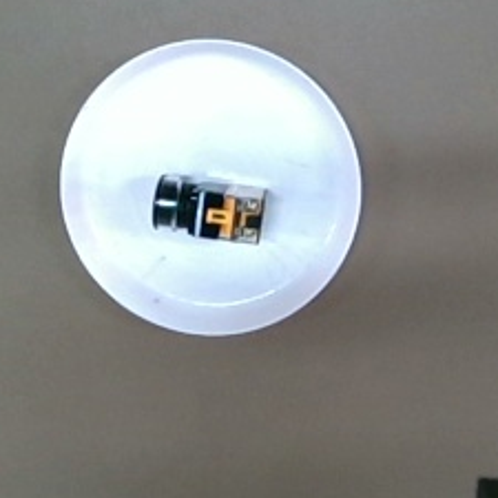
I want to know how far the orange switch at pixel [213, 209] is from the camera. In inches, please. Answer in a sentence. Looking through the camera, the orange switch at pixel [213, 209] is about 20.1 inches away.
I want to know how far the small white plate at pixel [127, 284] is from the camera. In inches, please. Answer in a sentence. Looking through the camera, the small white plate at pixel [127, 284] is about 21.6 inches away.
Ignore everything else; how wide is the small white plate at pixel [127, 284]? In inches, please. Answer in a sentence. The true width of the small white plate at pixel [127, 284] is 7.4 inches.
I'm wondering how far the orange switch at pixel [213, 209] is from the small white plate at pixel [127, 284]. In inches, please. Answer in a sentence. Measured in 3D, the distance from the small white plate at pixel [127, 284] to the orange switch at pixel [213, 209] is 3.4 inches.
